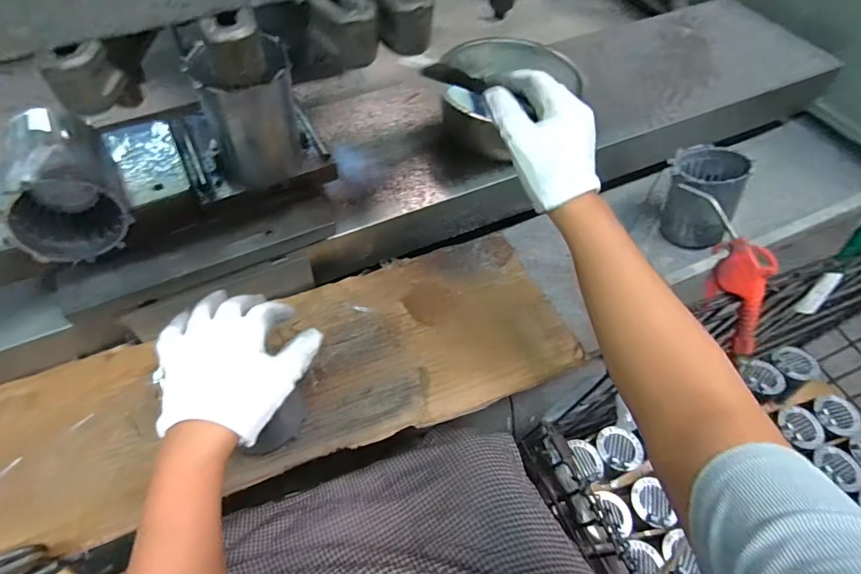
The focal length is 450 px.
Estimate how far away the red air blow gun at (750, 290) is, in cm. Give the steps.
Endpoints: (765, 247), (732, 358)
Actual size ≈ 13.3 cm
Size in pixels = sqrt((765 - 732)^2 + (358 - 247)^2) = 116 px
Depth = focal length * actual size / size in pixels = 450 * 13.3 / 116 = 51.6 cm
